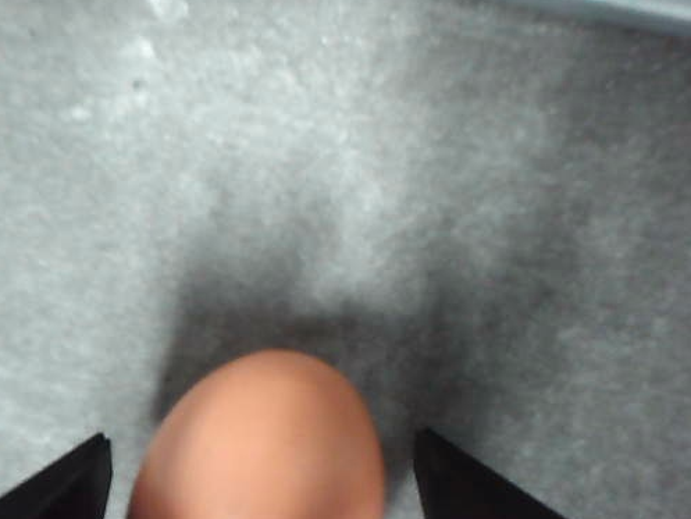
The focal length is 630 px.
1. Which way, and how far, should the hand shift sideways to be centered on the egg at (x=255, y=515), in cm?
Left 0.2 centimeters
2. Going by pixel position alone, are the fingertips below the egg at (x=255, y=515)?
No
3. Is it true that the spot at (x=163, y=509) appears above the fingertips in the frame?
No
